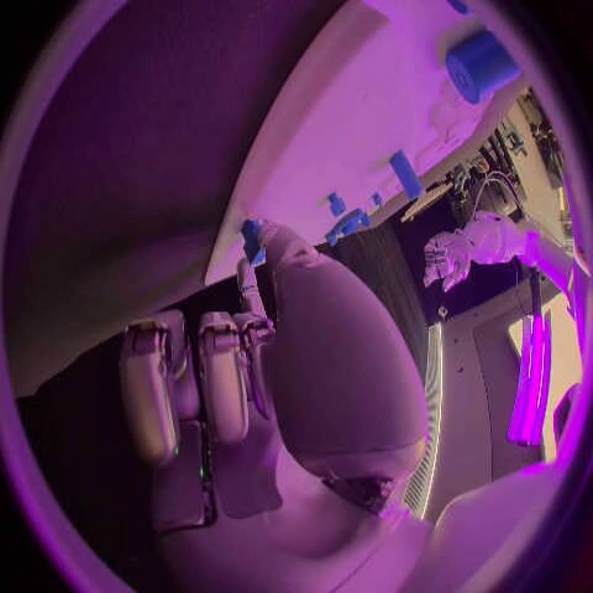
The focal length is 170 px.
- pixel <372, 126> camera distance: 68 mm
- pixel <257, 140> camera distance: 65 mm
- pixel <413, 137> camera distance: 102 mm
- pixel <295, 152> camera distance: 68 mm
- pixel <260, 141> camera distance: 64 mm
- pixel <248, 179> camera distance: 82 mm
